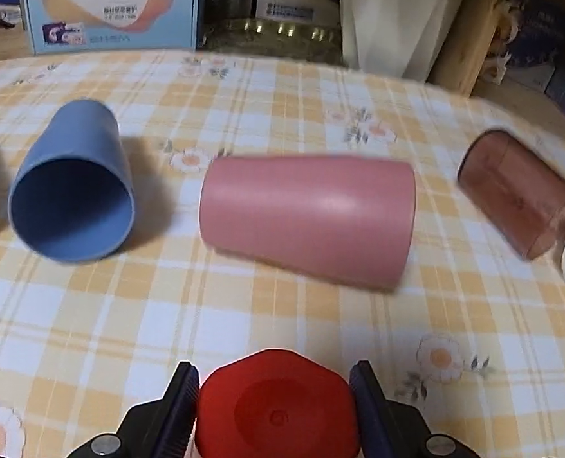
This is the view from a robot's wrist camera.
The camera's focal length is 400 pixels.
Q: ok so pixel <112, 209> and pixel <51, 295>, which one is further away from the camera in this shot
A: pixel <112, 209>
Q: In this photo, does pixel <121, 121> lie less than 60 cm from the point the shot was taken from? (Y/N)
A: Y
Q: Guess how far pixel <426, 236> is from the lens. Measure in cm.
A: 26.7 cm
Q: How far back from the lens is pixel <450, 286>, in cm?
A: 23.7 cm
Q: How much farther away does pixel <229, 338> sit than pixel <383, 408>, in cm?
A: 10.4 cm
